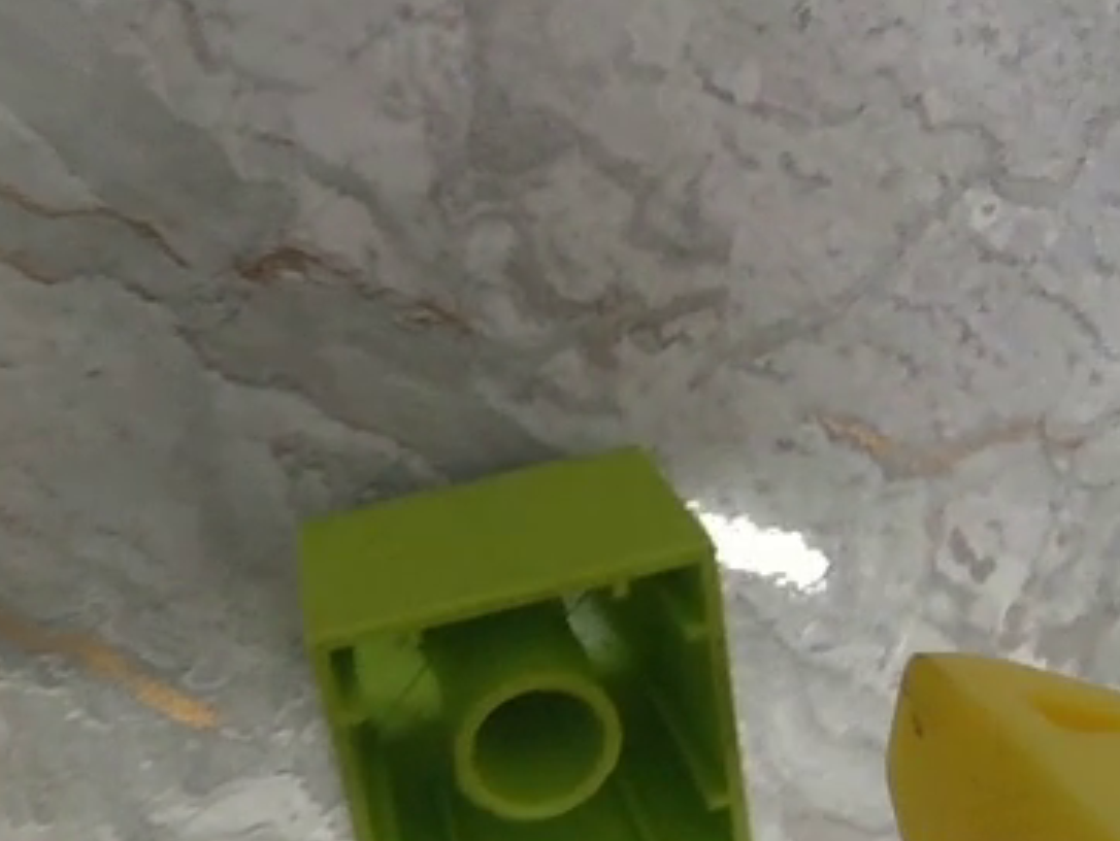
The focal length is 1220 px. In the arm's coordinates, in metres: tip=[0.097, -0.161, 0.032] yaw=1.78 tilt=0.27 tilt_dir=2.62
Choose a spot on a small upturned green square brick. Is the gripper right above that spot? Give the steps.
Small upturned green square brick: at (530, 715)
Spot straight below the gripper: (427, 697)
Offset right in the image: about 0.009 m
Offset up in the image: about -0.006 m
Image right, in the arm's axes = (cos(yaw), sin(yaw)) = (cos(1.78), sin(1.78)) = (-0.208, 0.978)
Image up, in the arm's axes = (-sin(yaw), cos(yaw)) = (-0.978, -0.208)
Move = offset right * image right + offset up * image up = 0.009 * (-0.208, 0.978) + (-0.006) * (-0.978, -0.208) = (0.004, 0.010) m
New position = tip + move = (0.097, -0.161) + (0.004, 0.010) = (0.101, -0.151) m
Distance to move = sqrt(0.004^2 + 0.010^2) = 0.011 m
Lined up (within 0.02 m)? 0.011 < 0.02, so yes
